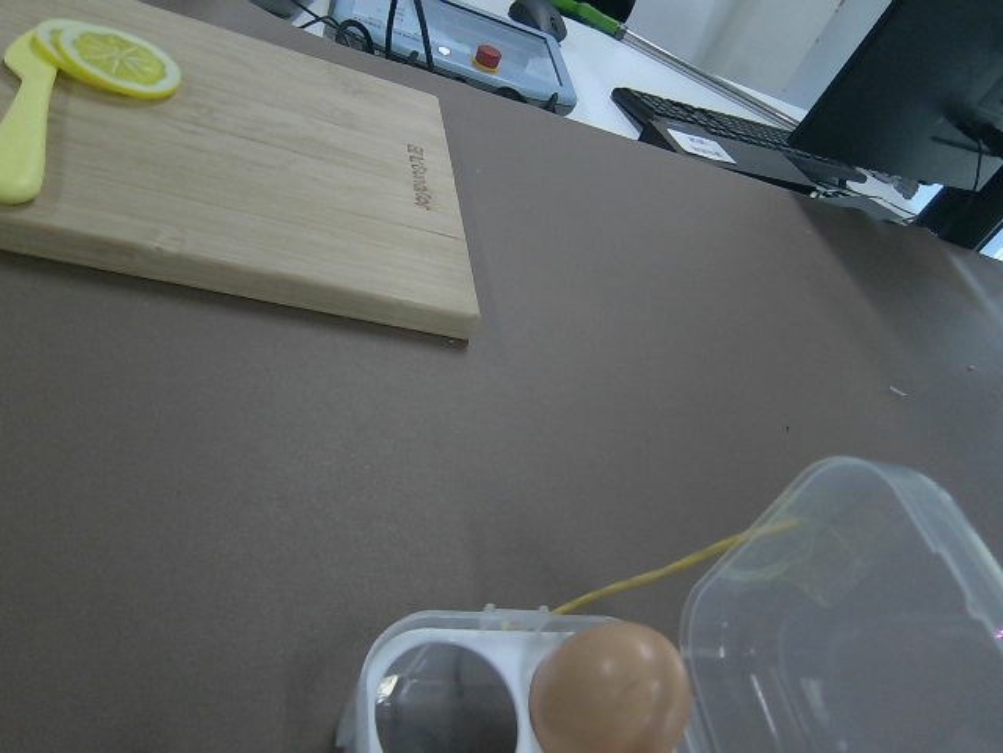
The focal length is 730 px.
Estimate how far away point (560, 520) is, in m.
0.309
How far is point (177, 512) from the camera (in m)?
0.245
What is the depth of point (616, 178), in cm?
58.6
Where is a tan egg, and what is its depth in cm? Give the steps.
Position in the image: (611, 694)
Opposite edges: (532, 687), (688, 687)
Apparent size = 688 − 532 = 156 px
Physical size ≈ 4.4 cm
Depth = focal length × physical size ÷ apparent size = 730 × 4.4 ÷ 156 = 20.6 cm
